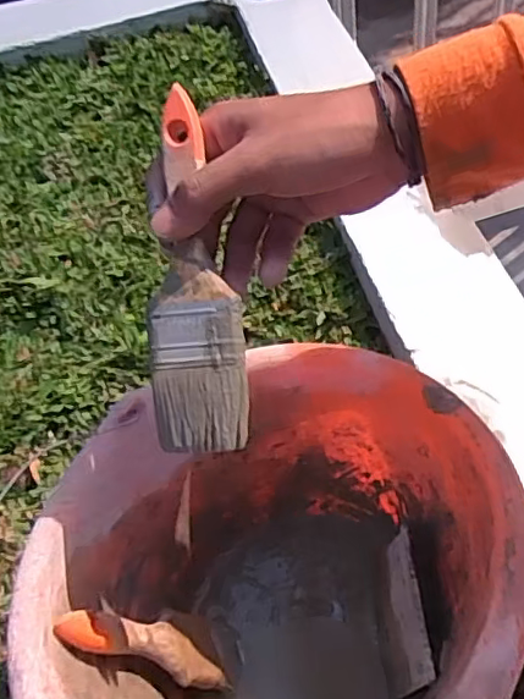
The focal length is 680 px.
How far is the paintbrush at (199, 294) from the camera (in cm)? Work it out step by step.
Opposite edges: (177, 83), (201, 455)
Physical size across the line of sight ~ 18.6 cm
Apparent size = sqrt((201 - 177)**2 + (455 - 83)**2) = 373 px
Depth = focal length * physical size / apparent size = 680 * 18.6 / 373 = 33.9 cm
